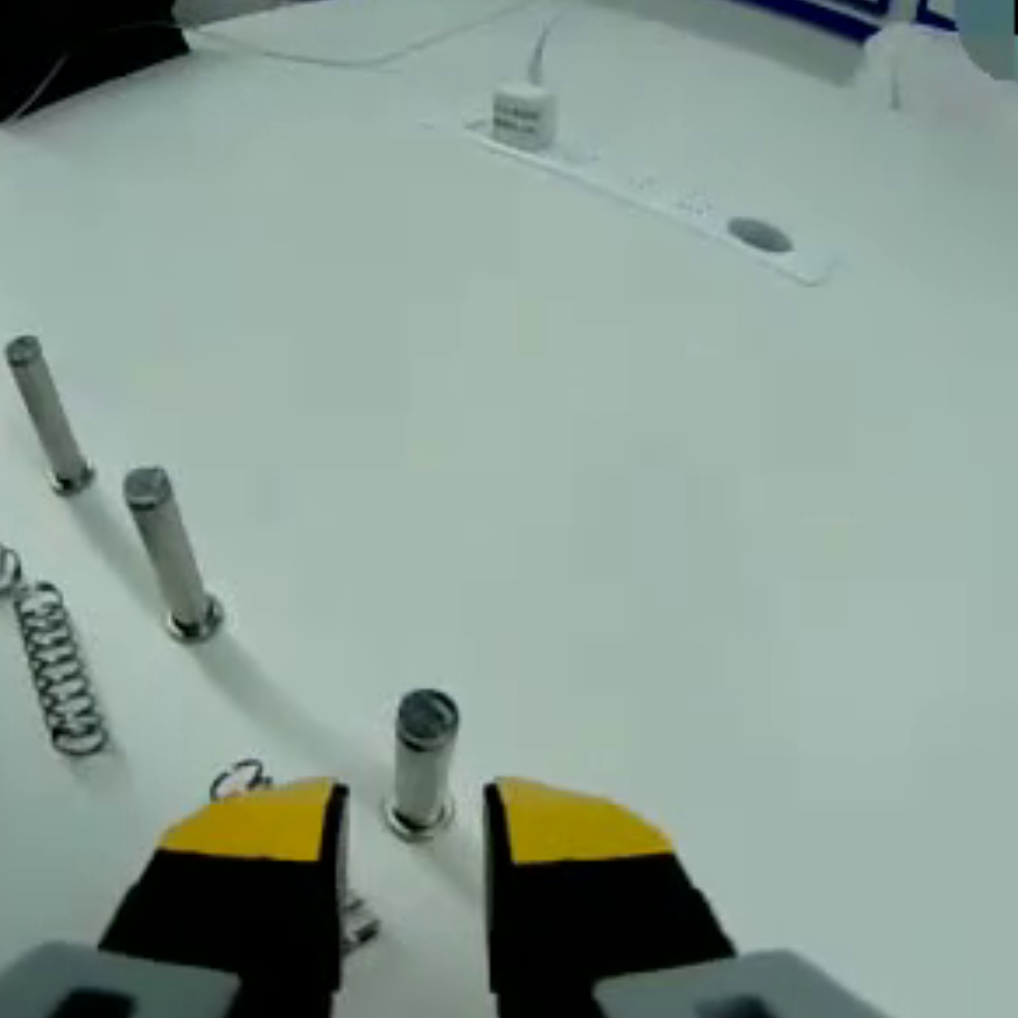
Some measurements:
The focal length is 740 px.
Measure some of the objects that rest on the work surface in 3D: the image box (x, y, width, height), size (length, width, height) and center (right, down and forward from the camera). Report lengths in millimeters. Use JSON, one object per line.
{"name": "silver metal pin", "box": [385, 689, 77, 154], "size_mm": [12, 10, 58], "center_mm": [-17, 57, 145]}
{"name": "silver metal pin", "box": [122, 465, 102, 179], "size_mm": [12, 10, 57], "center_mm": [-82, 16, 171]}

